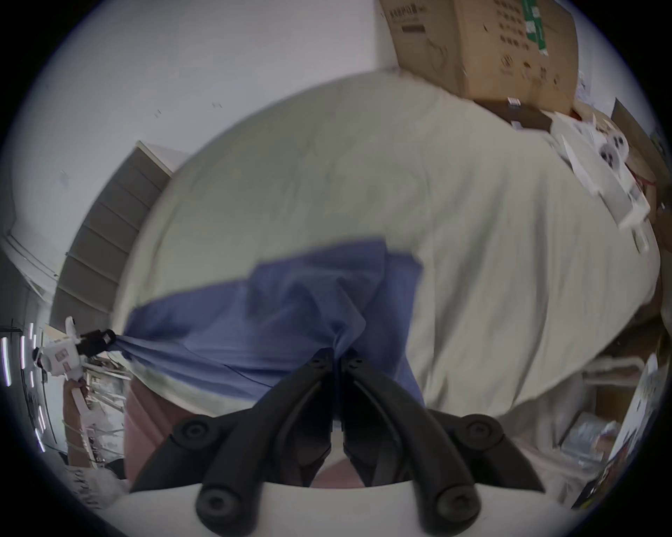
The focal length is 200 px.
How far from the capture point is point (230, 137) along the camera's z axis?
688mm

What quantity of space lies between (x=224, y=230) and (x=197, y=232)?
0.377 feet

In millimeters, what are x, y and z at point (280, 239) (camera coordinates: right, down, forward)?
(-79, -42, 279)

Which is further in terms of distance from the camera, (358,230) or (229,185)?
(229,185)

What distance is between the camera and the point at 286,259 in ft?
0.818

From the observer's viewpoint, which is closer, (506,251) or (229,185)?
(506,251)

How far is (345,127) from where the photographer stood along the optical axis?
369 millimetres

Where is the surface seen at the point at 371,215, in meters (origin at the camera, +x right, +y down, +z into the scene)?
(0.046, -0.068, 0.246)

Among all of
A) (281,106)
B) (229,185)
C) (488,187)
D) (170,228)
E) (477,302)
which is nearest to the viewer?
(477,302)

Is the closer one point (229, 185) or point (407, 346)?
point (407, 346)

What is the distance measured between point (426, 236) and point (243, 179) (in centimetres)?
42.5

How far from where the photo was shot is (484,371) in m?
0.136

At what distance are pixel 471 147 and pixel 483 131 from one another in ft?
0.268

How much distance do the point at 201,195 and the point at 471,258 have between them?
66.5cm

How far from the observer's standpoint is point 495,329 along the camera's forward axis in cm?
14.6

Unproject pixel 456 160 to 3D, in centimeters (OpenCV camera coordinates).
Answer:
(18.6, -16.7, 24.0)

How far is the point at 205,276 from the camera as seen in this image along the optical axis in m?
0.311

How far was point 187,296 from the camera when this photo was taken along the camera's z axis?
29.6 centimetres

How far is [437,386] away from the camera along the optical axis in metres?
0.147

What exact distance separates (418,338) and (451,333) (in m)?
0.033

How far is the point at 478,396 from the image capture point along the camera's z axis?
0.418 feet

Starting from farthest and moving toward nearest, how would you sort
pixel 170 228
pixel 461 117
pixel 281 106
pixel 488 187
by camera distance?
pixel 281 106, pixel 170 228, pixel 461 117, pixel 488 187

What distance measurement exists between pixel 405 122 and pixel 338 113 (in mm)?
202
